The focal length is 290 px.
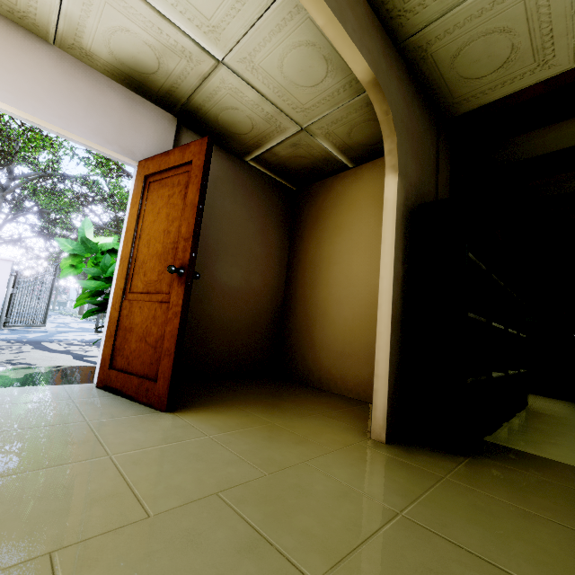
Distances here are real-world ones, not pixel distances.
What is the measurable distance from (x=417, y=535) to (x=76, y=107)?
3603 mm

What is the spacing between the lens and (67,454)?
1.29 metres

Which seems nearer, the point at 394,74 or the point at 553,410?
the point at 394,74

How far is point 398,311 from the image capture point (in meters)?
2.01

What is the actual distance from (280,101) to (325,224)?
154cm

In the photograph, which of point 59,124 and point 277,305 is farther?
point 277,305

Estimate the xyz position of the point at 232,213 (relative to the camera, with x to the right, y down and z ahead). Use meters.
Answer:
(-0.69, -0.92, 3.58)

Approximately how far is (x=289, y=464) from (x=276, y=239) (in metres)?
3.10

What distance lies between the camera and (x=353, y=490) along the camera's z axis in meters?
1.23

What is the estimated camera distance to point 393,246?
6.61ft

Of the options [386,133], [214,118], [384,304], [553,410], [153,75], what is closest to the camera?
[384,304]

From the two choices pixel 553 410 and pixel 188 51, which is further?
pixel 553 410

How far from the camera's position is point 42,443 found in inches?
53.8

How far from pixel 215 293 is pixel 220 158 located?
64.5 inches

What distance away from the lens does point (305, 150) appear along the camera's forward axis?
341cm

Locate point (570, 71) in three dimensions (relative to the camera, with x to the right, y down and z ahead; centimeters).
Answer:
(216, -165, 219)

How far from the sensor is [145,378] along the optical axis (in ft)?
7.13

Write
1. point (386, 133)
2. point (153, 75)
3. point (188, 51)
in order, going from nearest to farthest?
point (386, 133) → point (188, 51) → point (153, 75)

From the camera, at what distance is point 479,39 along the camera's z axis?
2037 millimetres

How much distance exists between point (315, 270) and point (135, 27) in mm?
2816

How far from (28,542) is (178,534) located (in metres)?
0.39

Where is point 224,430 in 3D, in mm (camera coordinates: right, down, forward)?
(-389, 879, 1764)

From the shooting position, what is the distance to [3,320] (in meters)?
10.3
